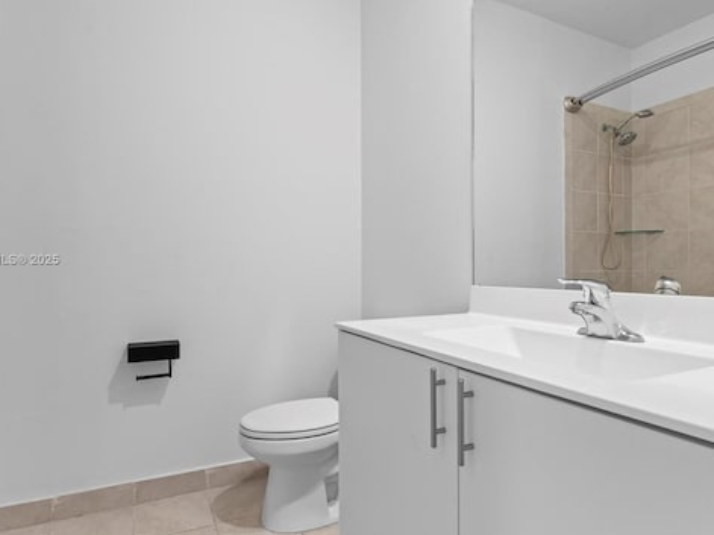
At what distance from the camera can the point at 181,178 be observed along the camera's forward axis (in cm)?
195

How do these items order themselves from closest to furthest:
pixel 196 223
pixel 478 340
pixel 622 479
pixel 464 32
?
pixel 622 479 < pixel 478 340 < pixel 464 32 < pixel 196 223

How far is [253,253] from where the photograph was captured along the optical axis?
2092mm

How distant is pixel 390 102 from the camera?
2110 mm

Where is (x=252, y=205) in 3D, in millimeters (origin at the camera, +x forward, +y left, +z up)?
(2084, 479, 284)

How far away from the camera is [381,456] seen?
110 cm

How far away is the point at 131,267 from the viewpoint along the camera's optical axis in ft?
6.13

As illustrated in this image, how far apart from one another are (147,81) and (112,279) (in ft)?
2.72

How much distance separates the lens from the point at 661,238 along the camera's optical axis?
1082mm

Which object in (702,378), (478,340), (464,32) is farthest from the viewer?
(464,32)

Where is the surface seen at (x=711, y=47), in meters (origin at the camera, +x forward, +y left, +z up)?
(1.00, -0.77, 0.48)

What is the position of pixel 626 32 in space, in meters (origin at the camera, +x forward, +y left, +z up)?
(1.16, -0.68, 0.59)

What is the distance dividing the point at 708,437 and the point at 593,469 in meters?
0.17

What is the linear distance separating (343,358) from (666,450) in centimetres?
84

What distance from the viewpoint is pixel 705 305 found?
0.98 meters

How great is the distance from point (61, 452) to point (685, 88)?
2300 millimetres

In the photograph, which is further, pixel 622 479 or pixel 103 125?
pixel 103 125

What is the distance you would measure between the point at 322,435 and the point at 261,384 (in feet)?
1.86

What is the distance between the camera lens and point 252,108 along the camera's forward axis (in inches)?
81.9

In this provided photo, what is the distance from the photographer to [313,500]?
68.1 inches

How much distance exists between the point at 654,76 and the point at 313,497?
1.70 meters

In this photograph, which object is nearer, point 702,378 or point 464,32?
point 702,378

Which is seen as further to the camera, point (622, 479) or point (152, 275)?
point (152, 275)
